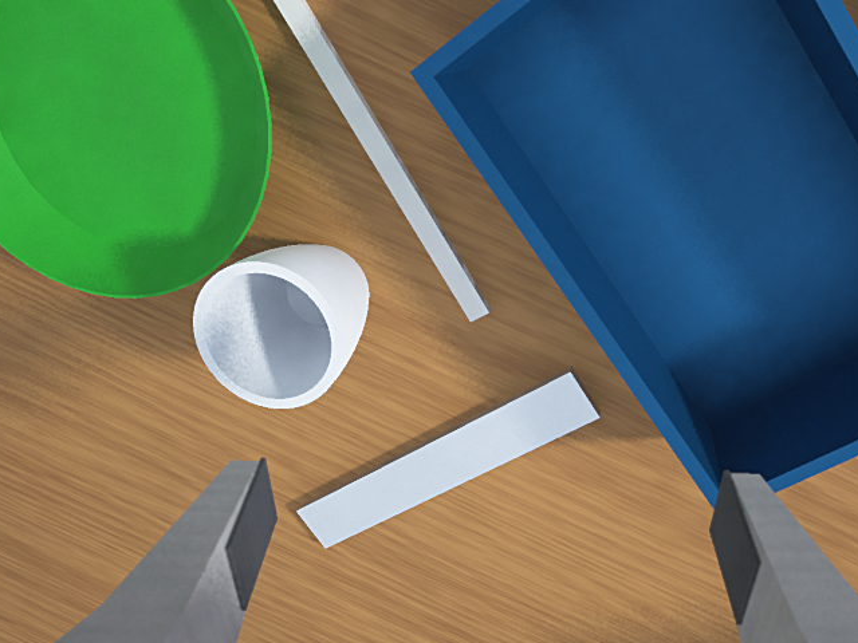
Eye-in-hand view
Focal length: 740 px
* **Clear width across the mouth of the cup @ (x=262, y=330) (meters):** 0.04 m
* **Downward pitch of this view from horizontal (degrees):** 64°
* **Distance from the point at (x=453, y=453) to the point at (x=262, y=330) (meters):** 0.09 m
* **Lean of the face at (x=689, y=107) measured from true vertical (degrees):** 90°
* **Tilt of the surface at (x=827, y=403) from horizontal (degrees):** 90°
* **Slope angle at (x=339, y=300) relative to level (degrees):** 87°
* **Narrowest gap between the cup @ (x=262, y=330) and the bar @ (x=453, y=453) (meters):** 0.05 m
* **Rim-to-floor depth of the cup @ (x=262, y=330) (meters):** 0.05 m
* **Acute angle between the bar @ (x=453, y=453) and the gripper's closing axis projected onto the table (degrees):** 34°
